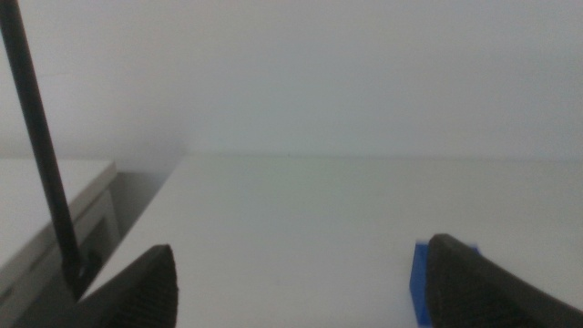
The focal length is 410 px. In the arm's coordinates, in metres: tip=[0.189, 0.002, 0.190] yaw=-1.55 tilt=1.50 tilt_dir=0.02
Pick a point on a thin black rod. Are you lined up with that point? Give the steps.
Thin black rod: at (11, 19)
Where the gripper would land if lowered vertically: below the picture
Gap right in the picture ≈ -0.252 m
Gap up in the picture ≈ 0.293 m
Picture right, in the arm's axes = (cos(yaw), sin(yaw)) = (cos(-1.55), sin(-1.55)) = (0.021, -1.000)
Picture up, in the arm's axes = (-sin(yaw), cos(yaw)) = (1.000, 0.021)
Move = gap right × picture right + gap up × picture up = -0.252 × (0.021, -1.000) + 0.293 × (1.000, 0.021) = (0.288, 0.258) m
Target = tip + move = (0.189, 0.002) + (0.288, 0.258) = (0.477, 0.260) m
Length of the move = √(0.288² + 0.258²) = 0.387 m
Lined up (within 0.02 m)? 0.387 ≥ 0.02, so no
